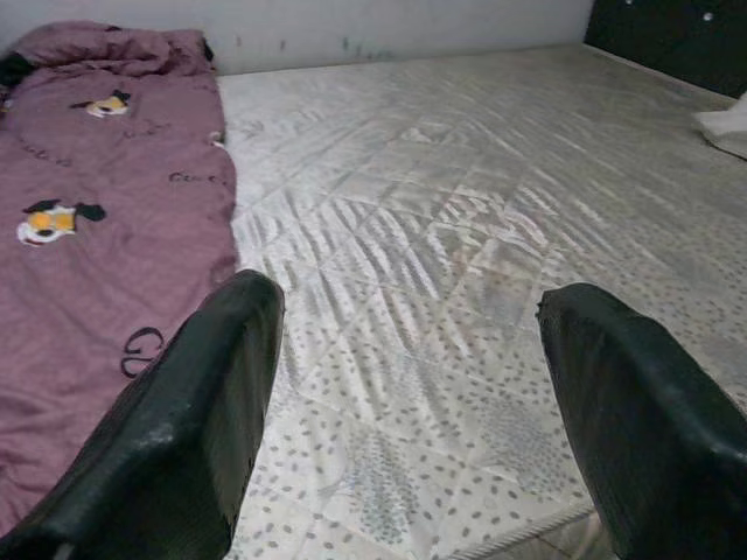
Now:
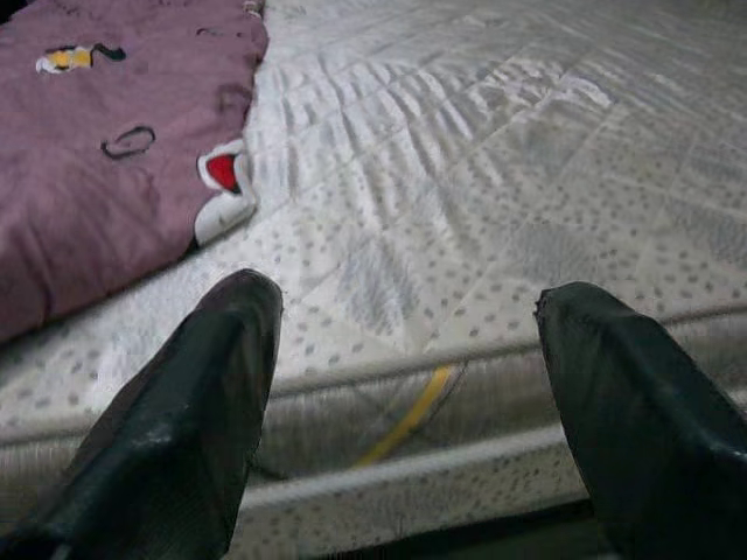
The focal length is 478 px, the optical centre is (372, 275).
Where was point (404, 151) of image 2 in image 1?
[381, 319]
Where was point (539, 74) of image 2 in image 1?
[485, 207]
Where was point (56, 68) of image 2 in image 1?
[39, 234]
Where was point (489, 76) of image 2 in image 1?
[442, 212]
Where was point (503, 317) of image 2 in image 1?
[487, 512]
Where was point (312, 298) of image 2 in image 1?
[330, 510]
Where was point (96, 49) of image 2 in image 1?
[77, 212]
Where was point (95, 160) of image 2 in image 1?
hidden
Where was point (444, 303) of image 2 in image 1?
[438, 502]
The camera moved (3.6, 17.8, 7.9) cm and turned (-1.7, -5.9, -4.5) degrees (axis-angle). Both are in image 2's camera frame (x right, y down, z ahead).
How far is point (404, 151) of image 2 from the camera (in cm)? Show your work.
In image 1: (381, 319)
Lens distortion: small
Without the rotation = (381, 319) rotated by (1.7, 5.9, 4.5) degrees = (427, 308)
Parallax in y = 308 − 151 = 157 px
Pixels from centre = 308 − 275 = 33 px
Depth = (focal length × move down − pixels from centre × move ahead) / parallax = (478 × 17.8 − 33 × 7.9) / 157 = (8508.4 − 260.7) / 157 = 8247.7 / 157 = 52.5 cm
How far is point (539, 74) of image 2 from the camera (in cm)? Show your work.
In image 1: (485, 207)
Lens distortion: small
Without the rotation = (485, 207) rotated by (1.7, 5.9, 4.5) degrees = (545, 202)
Parallax in y = 202 − 74 = 128 px
Pixels from centre = 202 − 275 = -73 px
Depth = (focal length × move down − pixels from centre × move ahead) / parallax = (478 × 17.8 − (-73) × 7.9) / 128 = (8508.4 − (-576.7)) / 128 = 9085.1 / 128 = 71.0 cm
